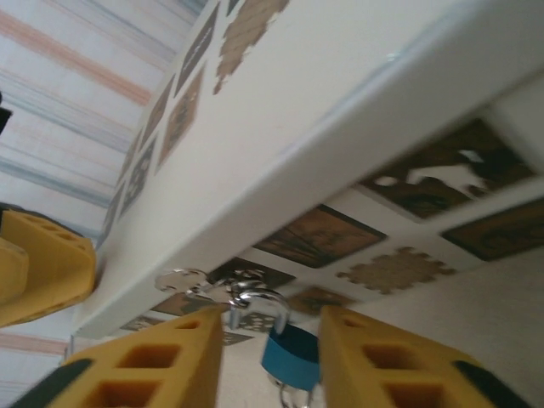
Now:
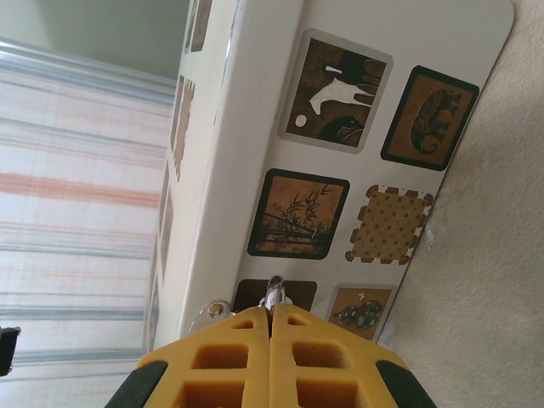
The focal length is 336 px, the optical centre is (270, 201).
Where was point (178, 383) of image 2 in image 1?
on the gripper
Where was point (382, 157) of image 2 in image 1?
moved
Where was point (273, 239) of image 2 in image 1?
moved
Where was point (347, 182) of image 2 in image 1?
moved
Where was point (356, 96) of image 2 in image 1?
moved
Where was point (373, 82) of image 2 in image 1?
moved
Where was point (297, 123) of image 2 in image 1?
moved
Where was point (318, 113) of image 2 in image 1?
moved
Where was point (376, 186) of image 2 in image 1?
moved
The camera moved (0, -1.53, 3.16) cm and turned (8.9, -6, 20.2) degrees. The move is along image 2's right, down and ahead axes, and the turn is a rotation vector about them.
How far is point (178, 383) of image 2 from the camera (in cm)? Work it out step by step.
In image 1: it moves with the camera, so can't triangulate
Estimated depth ≈ 5.8 cm
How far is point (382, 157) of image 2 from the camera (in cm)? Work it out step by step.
In image 1: it moved, so can't triangulate
Estimated depth ≈ 10.2 cm
